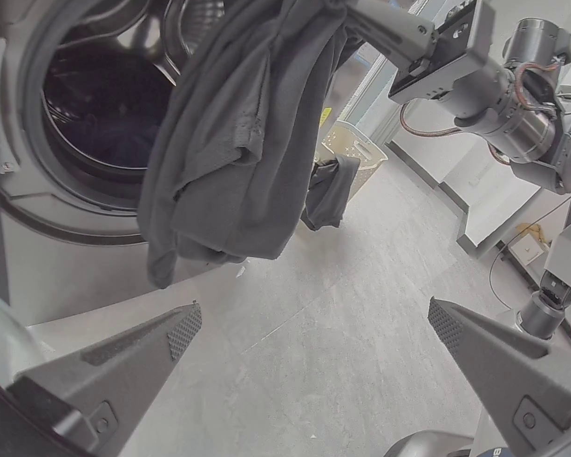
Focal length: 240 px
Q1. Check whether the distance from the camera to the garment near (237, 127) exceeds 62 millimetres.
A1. yes

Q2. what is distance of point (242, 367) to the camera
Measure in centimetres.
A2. Roughly 53.8 centimetres from the viewpoint.

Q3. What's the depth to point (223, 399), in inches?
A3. Maybe 18.7 inches.

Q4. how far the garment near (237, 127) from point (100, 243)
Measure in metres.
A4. Straight line: 0.323 metres.

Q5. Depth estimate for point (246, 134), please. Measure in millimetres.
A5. Its depth is about 128 millimetres.

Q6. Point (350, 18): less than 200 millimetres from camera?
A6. yes

